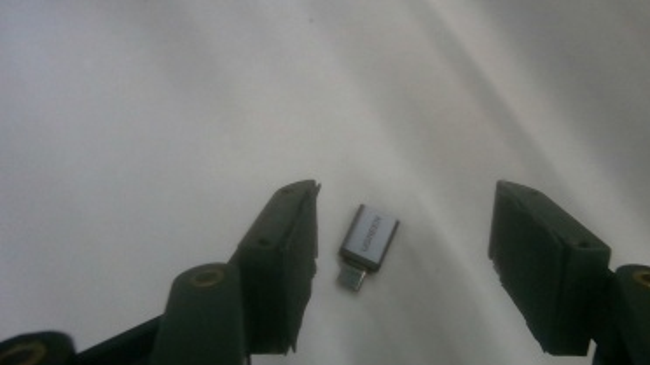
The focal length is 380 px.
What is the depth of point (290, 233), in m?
0.072
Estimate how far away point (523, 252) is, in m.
0.084
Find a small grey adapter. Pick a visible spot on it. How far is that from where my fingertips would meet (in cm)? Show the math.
Where the fingertips would meet: pixel (399, 203), depth ≈ 11.2 cm
Small grey adapter: pixel (369, 238), depth ≈ 12.6 cm
Ahead = object depth − fingertip depth = 12.6 − 11.2 = 1.4 cm
Right of the fingertips ≈ -0.9 cm
Down from the fingertips ≈ 1.2 cm
Straight-line distance = √(ahead² + right² + down²) = √(1.4² + (-0.9)² + 1.2²) = 2.1 cm
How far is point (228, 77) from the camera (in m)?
0.144
